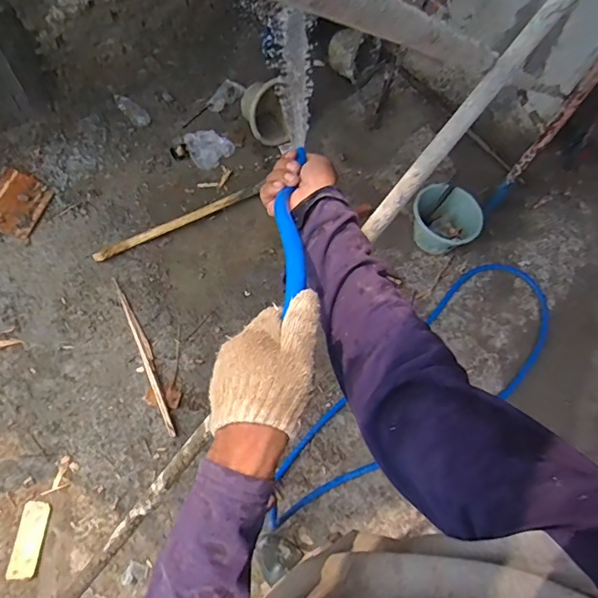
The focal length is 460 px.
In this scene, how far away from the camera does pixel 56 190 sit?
68.20 inches

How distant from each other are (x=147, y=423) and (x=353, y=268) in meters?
1.157

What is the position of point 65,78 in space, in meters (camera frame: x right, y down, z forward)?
(-0.913, -0.866, 1.764)

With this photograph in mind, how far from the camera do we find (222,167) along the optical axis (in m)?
1.823

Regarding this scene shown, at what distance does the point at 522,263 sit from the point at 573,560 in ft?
5.546

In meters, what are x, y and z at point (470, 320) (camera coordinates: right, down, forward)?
(0.616, 0.076, 1.668)

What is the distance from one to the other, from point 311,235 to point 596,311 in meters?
1.601

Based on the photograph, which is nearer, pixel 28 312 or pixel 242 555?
pixel 242 555

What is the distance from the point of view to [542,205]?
1887 mm

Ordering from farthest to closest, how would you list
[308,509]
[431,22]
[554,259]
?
[554,259], [308,509], [431,22]

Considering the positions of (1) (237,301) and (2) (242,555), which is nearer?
(2) (242,555)

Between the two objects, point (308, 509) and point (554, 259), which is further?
point (554, 259)

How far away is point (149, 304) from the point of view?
156.6cm

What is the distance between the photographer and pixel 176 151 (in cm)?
183.4

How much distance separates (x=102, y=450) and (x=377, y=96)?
1.728 m

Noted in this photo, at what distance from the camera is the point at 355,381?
16.72 inches

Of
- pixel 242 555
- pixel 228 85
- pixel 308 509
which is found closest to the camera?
pixel 242 555

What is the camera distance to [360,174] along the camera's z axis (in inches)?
74.23

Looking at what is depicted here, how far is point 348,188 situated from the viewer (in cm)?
186.5

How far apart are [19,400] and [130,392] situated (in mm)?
327

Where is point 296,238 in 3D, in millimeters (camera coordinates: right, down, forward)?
(-2, -57, 432)

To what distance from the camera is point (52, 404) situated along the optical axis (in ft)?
4.630

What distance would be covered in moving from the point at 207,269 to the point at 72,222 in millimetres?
548
